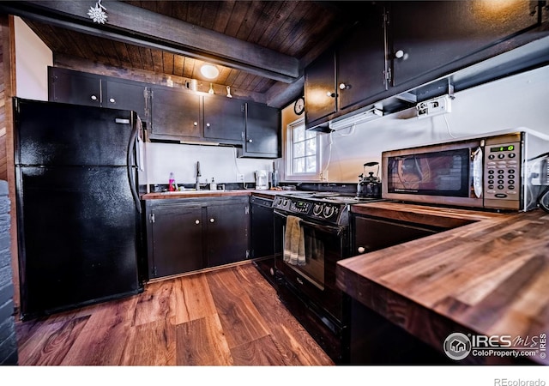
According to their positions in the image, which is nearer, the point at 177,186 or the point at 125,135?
the point at 125,135

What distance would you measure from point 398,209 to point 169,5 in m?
2.19

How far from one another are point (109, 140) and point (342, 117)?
6.67ft

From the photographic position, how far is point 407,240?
106 centimetres

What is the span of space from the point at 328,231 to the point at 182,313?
1336 mm

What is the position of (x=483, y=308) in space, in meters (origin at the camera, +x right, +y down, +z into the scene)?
(0.30, 0.16, 0.30)

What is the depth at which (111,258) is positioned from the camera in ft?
6.00

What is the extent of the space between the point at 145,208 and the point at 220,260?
0.98 metres

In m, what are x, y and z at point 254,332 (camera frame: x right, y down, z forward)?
(-0.14, 0.97, 1.45)

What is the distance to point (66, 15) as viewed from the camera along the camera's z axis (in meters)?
1.48

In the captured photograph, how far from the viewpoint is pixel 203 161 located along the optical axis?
297cm

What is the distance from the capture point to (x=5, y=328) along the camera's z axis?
852 millimetres

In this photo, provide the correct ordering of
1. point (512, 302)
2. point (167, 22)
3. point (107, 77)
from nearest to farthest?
point (512, 302) < point (167, 22) < point (107, 77)

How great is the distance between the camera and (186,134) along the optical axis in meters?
2.56

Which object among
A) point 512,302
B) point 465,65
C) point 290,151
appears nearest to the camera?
point 512,302

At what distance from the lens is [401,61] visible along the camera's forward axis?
1.30 meters

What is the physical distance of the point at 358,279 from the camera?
0.41m

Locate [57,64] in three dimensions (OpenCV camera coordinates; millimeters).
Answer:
(-2313, -1364, 2219)

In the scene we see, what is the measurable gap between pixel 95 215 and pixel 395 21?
2.64m

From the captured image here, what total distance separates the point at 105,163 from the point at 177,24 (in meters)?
1.32

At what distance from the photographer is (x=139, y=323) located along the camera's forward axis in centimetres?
154

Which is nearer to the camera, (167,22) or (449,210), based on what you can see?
(449,210)

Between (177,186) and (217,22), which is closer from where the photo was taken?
(217,22)
